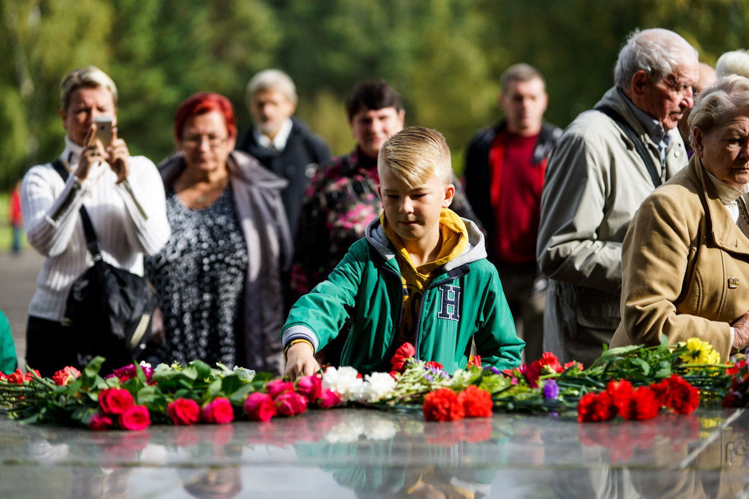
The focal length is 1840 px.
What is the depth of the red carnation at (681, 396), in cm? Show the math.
Opposite edges: (681, 376), (681, 413)
True size ≈ 10.6 cm
Size in pixels = 413 − 376 = 37 px
Distance from the camera = focal length × true size ÷ size in pixels = 1840 × 10.6 ÷ 37 = 527.1 cm
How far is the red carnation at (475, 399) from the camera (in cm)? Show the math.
Opposite edges: (458, 400), (491, 400)
True size ≈ 9.7 cm
Size in pixels = 491 − 458 = 33 px
Distance from the camera = focal length × true size ÷ size in pixels = 1840 × 9.7 ÷ 33 = 540.8 cm
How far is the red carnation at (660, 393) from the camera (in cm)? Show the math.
Opposite edges: (664, 378), (664, 405)
True size ≈ 7.6 cm
Size in pixels = 405 − 378 = 27 px
Distance from the camera = focal length × true size ÷ size in pixels = 1840 × 7.6 ÷ 27 = 517.9 cm
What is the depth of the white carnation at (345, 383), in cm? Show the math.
Opposite edges: (322, 384), (363, 383)
True size ≈ 12.3 cm
Size in pixels = √((363 − 322)² + (384 − 383)²) = 41 px
Distance from the camera = focal length × true size ÷ size in pixels = 1840 × 12.3 ÷ 41 = 552.0 cm
